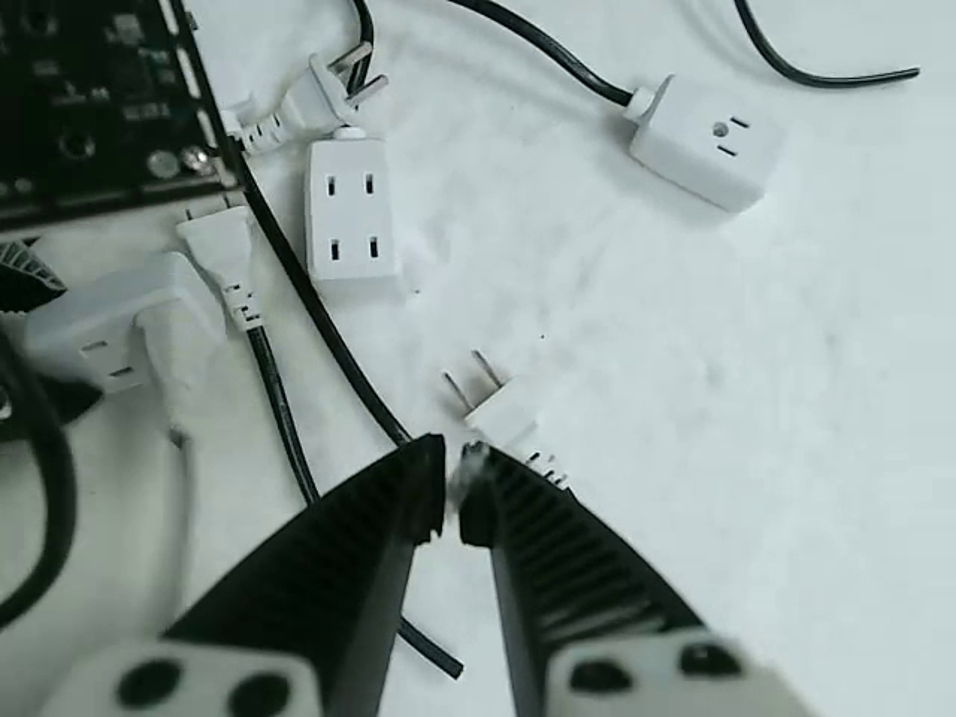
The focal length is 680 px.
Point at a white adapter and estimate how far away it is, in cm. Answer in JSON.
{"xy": [111, 321], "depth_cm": 17.6}
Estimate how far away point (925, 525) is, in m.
0.234
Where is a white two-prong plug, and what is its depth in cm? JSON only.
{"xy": [502, 407], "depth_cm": 21.7}
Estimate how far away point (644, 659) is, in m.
0.077
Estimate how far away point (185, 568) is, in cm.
20.7
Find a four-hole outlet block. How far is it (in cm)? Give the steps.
Location: (351, 208)
Edges: (304, 212), (391, 205)
Size in pixels = √((391 − 304)² + (212 − 205)²) = 87 px
Actual size ≈ 2.7 cm
Distance from the camera = focal length × actual size / size in pixels = 680 × 2.7 / 87 = 21.1 cm
